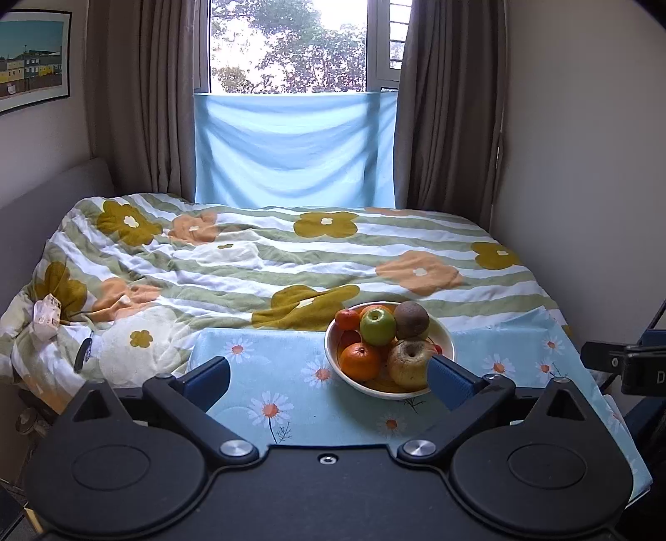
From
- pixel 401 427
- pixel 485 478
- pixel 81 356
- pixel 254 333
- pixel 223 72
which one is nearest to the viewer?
pixel 485 478

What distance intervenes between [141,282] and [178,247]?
239 millimetres

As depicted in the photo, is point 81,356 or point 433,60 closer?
point 81,356

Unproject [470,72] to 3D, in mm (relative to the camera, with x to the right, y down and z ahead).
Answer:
(708, -1070, 1139)

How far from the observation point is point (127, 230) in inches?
42.01

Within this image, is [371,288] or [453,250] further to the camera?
[453,250]

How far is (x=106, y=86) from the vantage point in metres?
1.045

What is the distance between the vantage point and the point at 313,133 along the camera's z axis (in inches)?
59.46

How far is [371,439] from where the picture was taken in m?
0.355

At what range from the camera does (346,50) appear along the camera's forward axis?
50.65 inches

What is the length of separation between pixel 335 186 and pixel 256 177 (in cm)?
44.3

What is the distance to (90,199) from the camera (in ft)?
3.296

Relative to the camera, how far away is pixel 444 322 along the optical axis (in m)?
0.806

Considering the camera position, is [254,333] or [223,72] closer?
[254,333]

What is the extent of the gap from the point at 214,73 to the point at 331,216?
1.073m

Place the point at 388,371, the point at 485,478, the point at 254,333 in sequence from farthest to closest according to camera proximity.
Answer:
1. the point at 254,333
2. the point at 388,371
3. the point at 485,478

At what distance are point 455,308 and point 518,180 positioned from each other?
0.851m

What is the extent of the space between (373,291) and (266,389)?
53.0cm

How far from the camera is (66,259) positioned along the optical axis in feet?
2.686

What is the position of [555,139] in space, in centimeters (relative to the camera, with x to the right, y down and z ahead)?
(91.2, -59.9, 88.8)

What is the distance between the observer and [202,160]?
155.4 centimetres

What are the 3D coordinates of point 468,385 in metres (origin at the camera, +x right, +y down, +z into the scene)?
(0.050, 0.034, 0.098)

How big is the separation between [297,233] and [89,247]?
0.853 m
